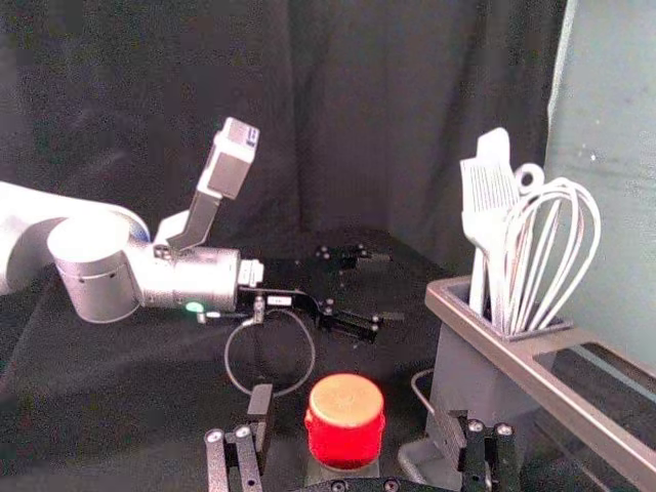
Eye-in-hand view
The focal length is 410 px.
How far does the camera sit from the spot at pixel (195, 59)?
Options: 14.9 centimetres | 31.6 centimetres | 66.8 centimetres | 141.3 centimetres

66.8 centimetres

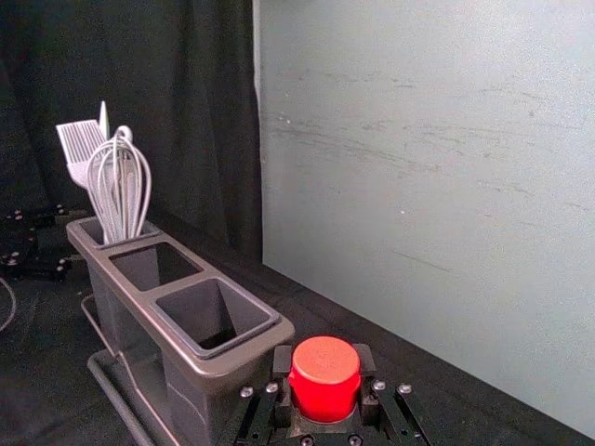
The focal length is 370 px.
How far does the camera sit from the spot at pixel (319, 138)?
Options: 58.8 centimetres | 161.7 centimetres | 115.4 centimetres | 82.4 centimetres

82.4 centimetres

